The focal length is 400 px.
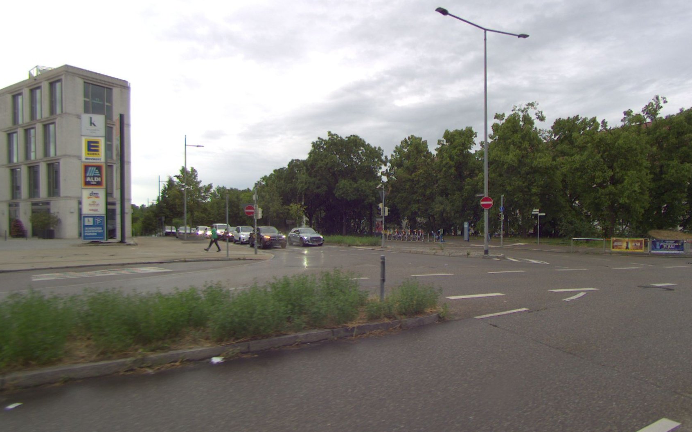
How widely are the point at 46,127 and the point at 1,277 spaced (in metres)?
37.9

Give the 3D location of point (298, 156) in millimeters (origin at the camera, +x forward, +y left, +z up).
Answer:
(65932, 7830, 9332)

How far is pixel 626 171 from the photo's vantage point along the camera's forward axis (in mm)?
31323

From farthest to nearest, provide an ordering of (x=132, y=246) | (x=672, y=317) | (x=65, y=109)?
(x=65, y=109), (x=132, y=246), (x=672, y=317)

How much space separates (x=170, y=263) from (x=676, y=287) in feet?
52.2

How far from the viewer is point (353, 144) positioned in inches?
2272

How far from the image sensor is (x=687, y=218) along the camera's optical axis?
1448 inches

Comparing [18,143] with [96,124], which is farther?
[18,143]

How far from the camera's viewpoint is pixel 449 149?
4588 centimetres

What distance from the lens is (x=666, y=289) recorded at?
9317mm

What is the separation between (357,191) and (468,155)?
16539mm

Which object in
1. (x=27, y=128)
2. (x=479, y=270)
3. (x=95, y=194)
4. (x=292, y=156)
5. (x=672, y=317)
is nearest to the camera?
(x=672, y=317)

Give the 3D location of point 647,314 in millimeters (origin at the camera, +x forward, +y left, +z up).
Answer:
(6820, -5137, -1609)

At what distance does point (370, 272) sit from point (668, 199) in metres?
37.0

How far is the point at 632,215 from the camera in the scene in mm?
34837

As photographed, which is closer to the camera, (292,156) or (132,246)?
(132,246)

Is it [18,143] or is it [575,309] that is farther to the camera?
[18,143]

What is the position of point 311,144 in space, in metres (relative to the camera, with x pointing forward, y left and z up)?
(57.27, 4.91, 9.81)

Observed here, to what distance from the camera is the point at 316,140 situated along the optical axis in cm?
5534

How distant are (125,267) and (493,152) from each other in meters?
35.6

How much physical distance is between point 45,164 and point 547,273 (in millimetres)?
48102

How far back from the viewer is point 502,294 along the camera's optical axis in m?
8.49

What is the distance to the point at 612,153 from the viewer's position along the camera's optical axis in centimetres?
3307
